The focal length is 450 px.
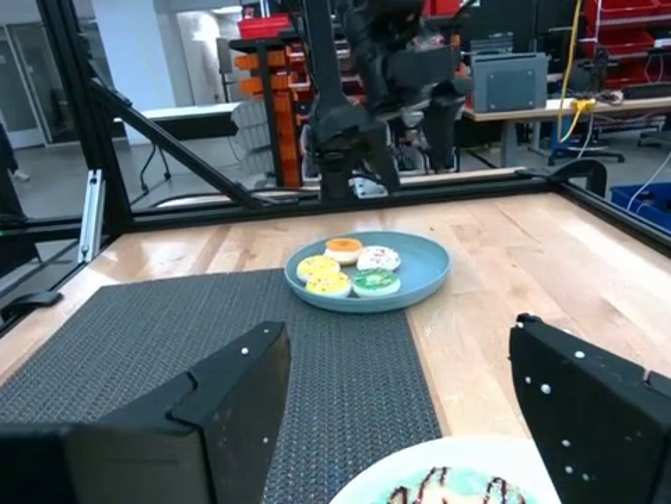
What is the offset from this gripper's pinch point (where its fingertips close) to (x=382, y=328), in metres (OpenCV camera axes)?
(0.026, 0.049, 0.298)

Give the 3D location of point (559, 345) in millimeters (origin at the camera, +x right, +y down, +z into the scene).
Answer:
(43, 18, 84)

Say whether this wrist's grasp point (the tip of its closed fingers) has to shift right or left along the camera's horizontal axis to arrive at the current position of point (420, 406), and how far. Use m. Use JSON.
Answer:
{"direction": "right", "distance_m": 0.043}

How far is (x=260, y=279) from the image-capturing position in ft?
1.712

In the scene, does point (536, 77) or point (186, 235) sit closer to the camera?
point (186, 235)

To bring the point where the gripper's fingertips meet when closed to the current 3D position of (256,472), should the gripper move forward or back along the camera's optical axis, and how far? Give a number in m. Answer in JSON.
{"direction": "back", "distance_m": 0.028}

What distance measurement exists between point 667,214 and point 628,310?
253.8 centimetres

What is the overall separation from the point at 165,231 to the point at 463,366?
54.0 centimetres

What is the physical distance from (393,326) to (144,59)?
4.645 m

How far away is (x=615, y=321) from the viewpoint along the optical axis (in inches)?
14.89

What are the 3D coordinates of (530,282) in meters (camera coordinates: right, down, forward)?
(0.200, 0.031, 0.456)

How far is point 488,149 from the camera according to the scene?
2.715 meters

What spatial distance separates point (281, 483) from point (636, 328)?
0.308 meters

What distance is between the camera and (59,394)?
37.0 cm

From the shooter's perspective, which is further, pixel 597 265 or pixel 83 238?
pixel 83 238

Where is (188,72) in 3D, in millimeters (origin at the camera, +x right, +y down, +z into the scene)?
(-1412, -1724, 4438)

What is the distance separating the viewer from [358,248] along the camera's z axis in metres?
0.538

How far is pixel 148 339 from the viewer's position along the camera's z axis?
0.433 meters

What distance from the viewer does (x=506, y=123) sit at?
7.962 feet

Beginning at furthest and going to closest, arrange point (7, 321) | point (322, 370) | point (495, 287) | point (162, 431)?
point (7, 321)
point (495, 287)
point (322, 370)
point (162, 431)

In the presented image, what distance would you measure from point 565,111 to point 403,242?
2.099 m

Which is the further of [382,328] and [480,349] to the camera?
[382,328]

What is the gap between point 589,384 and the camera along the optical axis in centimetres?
7.2

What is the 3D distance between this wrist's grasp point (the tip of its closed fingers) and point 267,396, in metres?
0.038

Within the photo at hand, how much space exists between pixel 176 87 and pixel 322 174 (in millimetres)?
4225

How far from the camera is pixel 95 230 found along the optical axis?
67.4 centimetres

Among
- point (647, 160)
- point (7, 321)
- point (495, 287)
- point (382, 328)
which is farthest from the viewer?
point (647, 160)
